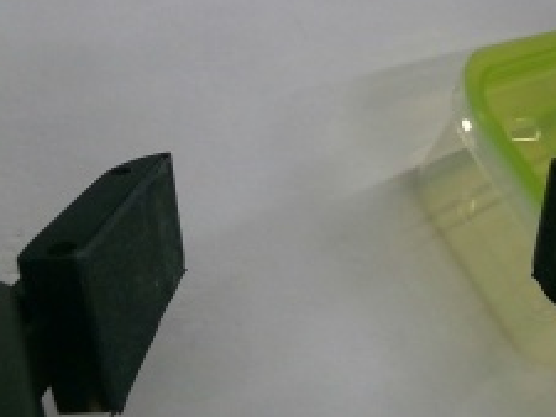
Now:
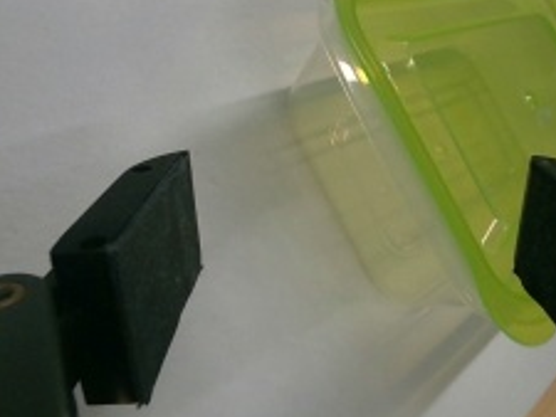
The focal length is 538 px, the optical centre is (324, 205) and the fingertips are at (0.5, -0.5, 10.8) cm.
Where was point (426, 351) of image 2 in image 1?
out of view
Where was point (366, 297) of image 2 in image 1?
[513, 366]
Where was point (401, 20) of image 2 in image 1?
[524, 95]
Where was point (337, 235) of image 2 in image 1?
[477, 305]
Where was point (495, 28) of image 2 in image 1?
out of view
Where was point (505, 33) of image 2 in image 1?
out of view
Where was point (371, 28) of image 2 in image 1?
[498, 106]
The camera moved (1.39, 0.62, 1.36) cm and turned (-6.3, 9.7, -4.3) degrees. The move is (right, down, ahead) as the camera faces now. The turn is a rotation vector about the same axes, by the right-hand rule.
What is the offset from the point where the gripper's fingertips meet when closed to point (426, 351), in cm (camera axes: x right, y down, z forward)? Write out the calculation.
Match in image 1: out of view, so can't triangulate
Depth ~ 18.1 cm
Right of the camera = (x - centre x) * depth / focal length = (426 - 324) * 18.1 / 538 = 3.4 cm
Down from the camera = (y - centre y) * depth / focal length = (351 - 205) * 18.1 / 538 = 4.9 cm
Offset = (right, down, depth) - fingertips = (3.4, 4.9, 18.1) - (0.5, -0.5, 10.8) = (2.9, 5.4, 7.3) cm
Would the fingertips close on that exact spot? no
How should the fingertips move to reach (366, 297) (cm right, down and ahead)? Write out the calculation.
Match in image 1: (513, 366)
Lens distortion: small
Corrected for the turn = (513, 366) rotated by (6.3, -9.7, 4.3) degrees = (403, 308)
Parallax in x = 403 - 366 = 37 px
Pixels from centre = 403 - 324 = 79 px
Depth = (focal length * move right - pixels from centre * move ahead) / parallax = (538 * 1.39 - 79 * 1.36) / 37 = (747.82 - 107.44) / 37 = 640.38 / 37 = 17.3 cm
Right of the camera = (x - centre x) * depth / focal length = (366 - 324) * 17.3 / 538 = 1.4 cm
Down from the camera = (y - centre y) * depth / focal length = (297 - 205) * 17.3 / 538 = 3.0 cm
Offset = (right, down, depth) - fingertips = (1.4, 3.0, 17.3) - (0.5, -0.5, 10.8) = (0.9, 3.5, 6.5) cm
Would the fingertips close on that exact spot? no
